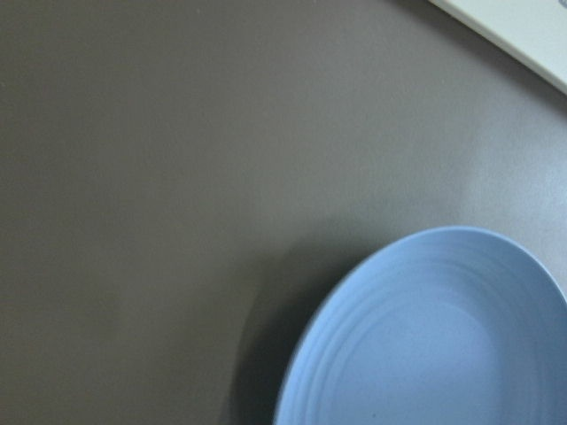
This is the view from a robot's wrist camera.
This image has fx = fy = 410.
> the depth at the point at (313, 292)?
around 21.5cm
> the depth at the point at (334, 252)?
around 22.1cm
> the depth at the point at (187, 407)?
around 18.9cm
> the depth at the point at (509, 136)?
around 27.4cm
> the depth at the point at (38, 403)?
around 16.8cm
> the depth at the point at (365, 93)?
around 23.5cm
